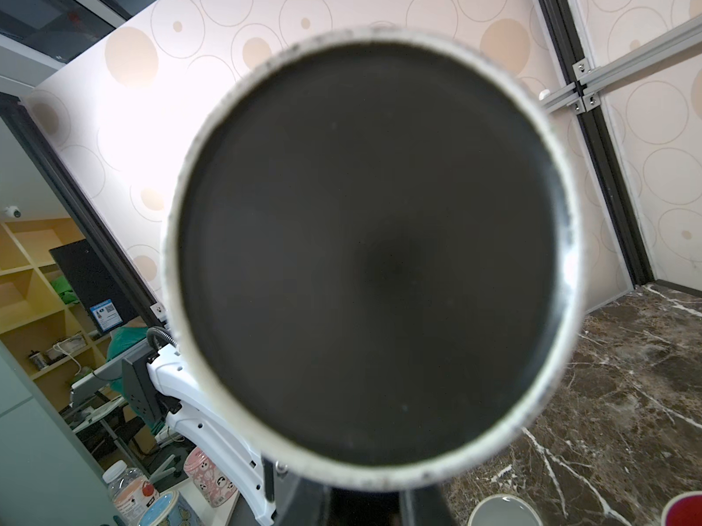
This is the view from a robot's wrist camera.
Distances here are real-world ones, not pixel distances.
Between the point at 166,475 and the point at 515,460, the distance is ninety-two millimetres.
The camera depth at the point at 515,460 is eighty-two millimetres.
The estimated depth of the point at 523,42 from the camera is five hundred seventy-seven millimetres.
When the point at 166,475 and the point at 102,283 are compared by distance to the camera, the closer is the point at 166,475.
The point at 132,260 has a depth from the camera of six hundred eighty-seven millimetres.
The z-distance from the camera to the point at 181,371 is three hundred forty-four millimetres.
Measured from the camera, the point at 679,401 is three hundred eighty-six millimetres away.
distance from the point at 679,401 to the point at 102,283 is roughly one thousand one hundred fifty millimetres
